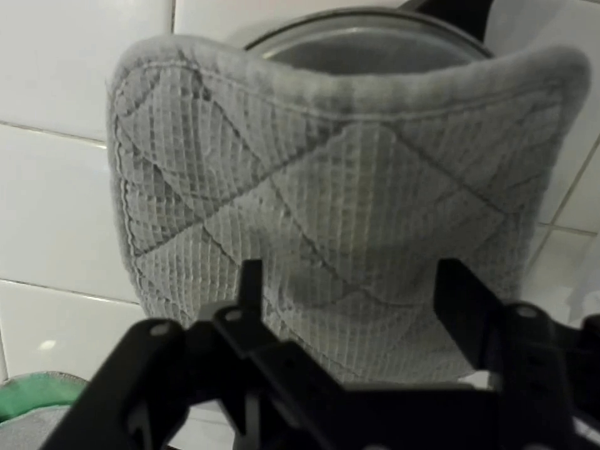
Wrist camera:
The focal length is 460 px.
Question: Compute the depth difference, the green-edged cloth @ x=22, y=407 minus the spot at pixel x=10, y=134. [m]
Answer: Close to 0.105 m.

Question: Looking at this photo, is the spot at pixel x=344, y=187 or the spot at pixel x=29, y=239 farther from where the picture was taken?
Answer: It would be the spot at pixel x=29, y=239.

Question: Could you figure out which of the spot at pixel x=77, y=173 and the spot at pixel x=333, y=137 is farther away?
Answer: It would be the spot at pixel x=77, y=173.

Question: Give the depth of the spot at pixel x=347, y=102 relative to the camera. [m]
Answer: 0.111 m.

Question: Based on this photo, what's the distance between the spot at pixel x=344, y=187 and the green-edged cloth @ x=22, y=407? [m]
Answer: Somewhere around 0.353 m.

